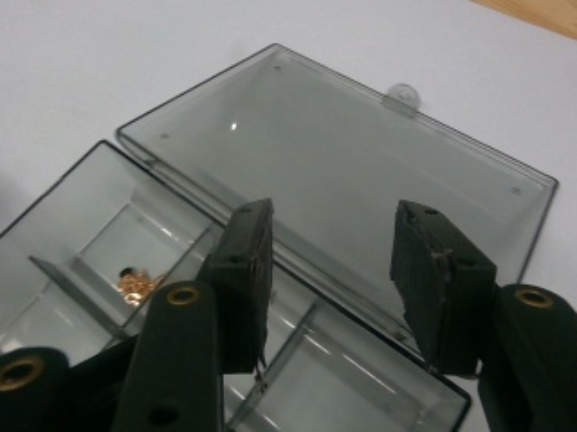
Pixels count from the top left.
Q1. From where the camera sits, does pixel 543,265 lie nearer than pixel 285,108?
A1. yes

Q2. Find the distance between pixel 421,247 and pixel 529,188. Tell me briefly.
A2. That's roughly 15.2 cm.

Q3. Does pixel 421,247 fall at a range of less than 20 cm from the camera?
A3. yes

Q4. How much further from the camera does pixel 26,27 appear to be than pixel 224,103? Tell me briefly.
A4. 4.7 cm behind.

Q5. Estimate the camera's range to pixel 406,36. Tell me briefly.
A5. Approximately 25.1 cm.

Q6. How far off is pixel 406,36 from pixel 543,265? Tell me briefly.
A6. ~16.2 cm

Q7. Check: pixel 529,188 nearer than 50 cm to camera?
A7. yes

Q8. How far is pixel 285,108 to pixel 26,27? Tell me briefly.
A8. Roughly 21.1 cm in a straight line.

